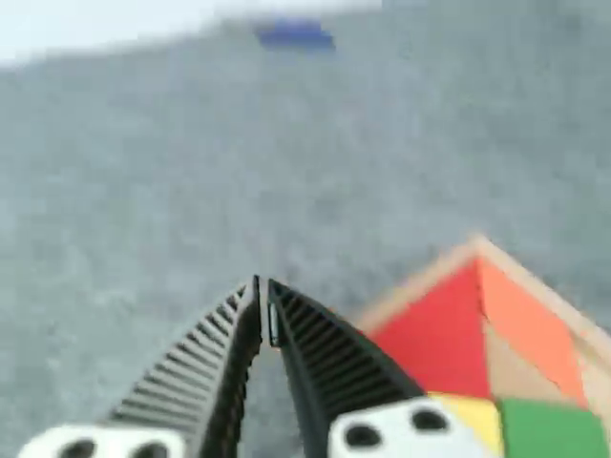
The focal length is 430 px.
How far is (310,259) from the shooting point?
0.23 meters

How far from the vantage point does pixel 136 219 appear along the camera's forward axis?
250 mm

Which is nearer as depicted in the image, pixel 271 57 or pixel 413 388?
pixel 413 388

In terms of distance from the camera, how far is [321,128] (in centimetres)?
29.2

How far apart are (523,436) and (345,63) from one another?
27.8cm

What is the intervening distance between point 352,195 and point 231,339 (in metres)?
0.17

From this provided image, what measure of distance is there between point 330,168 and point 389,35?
0.544ft

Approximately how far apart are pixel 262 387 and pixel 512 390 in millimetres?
103

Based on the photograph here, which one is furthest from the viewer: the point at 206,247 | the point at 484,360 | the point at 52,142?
the point at 52,142

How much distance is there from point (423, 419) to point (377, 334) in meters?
0.12

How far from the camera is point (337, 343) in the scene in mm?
97

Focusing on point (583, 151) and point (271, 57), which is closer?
point (583, 151)

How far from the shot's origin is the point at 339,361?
0.304ft

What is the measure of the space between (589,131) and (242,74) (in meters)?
0.25

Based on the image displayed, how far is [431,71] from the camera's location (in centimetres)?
32.8

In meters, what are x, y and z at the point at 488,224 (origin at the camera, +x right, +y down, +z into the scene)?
(0.101, -0.002, 0.237)

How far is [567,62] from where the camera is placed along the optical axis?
328 mm

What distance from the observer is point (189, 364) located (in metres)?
0.09

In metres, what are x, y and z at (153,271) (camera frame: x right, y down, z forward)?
(-0.079, 0.022, 0.227)

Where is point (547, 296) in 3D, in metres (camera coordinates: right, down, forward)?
(0.113, 0.031, 0.200)

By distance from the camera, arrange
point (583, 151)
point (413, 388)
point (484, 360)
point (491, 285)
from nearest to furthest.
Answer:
point (413, 388)
point (484, 360)
point (491, 285)
point (583, 151)

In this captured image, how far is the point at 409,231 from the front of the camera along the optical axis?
0.24 m

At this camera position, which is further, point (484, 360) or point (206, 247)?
point (206, 247)
